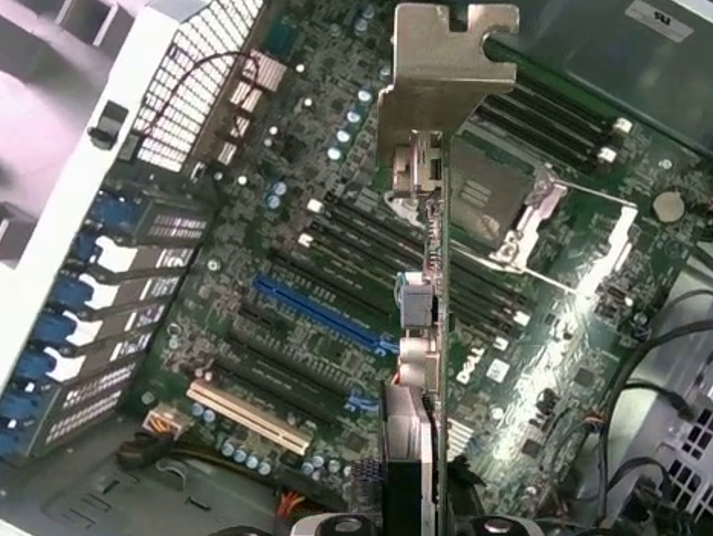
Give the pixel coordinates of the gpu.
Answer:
(419, 382)

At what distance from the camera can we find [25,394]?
0.946 feet

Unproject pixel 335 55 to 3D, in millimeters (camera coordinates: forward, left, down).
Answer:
(392, 13, -136)

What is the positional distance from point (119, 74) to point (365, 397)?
0.241 m

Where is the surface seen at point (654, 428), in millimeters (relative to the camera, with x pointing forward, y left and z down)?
(399, -205, 111)

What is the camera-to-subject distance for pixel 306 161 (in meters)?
0.394

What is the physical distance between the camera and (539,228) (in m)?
0.384

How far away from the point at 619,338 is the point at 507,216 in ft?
0.360

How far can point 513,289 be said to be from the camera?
0.387 metres

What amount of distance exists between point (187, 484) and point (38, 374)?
0.118 meters

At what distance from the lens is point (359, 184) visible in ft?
1.287

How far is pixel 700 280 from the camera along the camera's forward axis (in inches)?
15.39

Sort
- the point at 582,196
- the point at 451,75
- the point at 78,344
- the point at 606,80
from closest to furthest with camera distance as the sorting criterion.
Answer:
the point at 451,75
the point at 78,344
the point at 606,80
the point at 582,196

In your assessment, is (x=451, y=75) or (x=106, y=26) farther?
(x=106, y=26)

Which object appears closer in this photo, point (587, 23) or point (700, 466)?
point (587, 23)

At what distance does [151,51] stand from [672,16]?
22.4 cm

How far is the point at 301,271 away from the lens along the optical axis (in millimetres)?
391

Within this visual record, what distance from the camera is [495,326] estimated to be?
0.387 m
